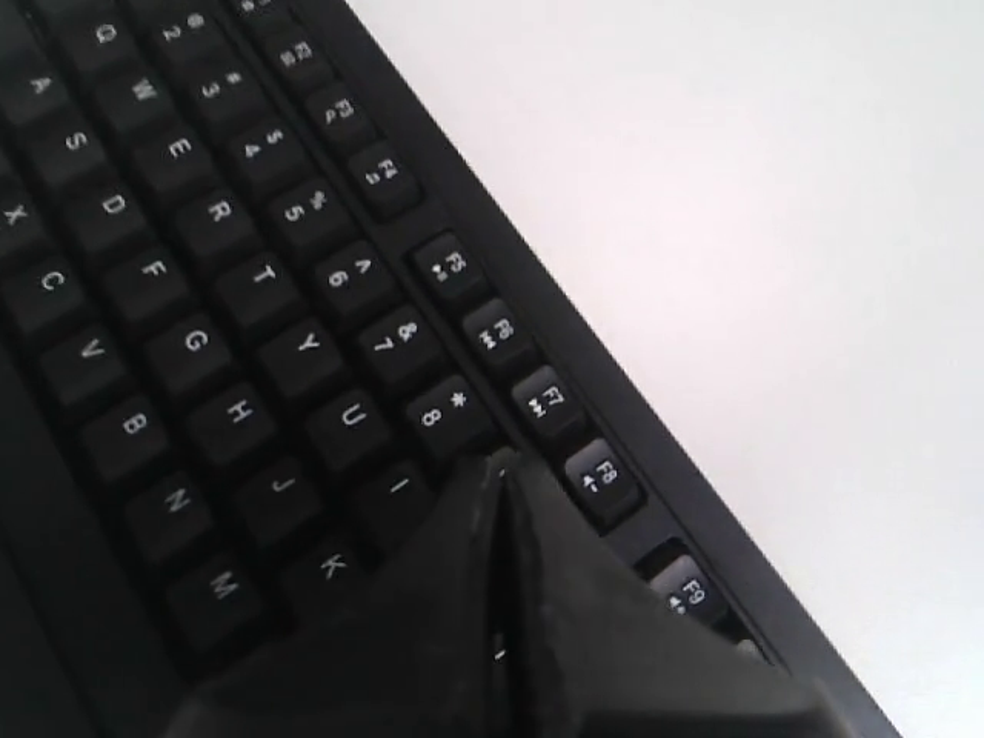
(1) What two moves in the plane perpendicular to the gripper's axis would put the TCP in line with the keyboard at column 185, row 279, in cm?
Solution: 6.8 cm to the left and 2.8 cm up
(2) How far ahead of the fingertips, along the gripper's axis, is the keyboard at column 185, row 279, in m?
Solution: 0.062 m
